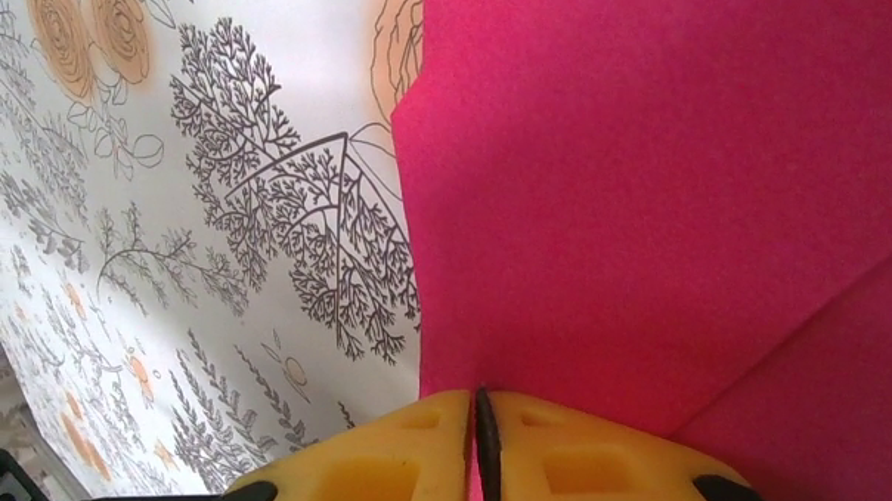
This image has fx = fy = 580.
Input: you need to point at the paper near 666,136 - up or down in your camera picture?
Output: Up in the wrist-cam view.
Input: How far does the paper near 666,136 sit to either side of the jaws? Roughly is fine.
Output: From here, 18 mm to the right.
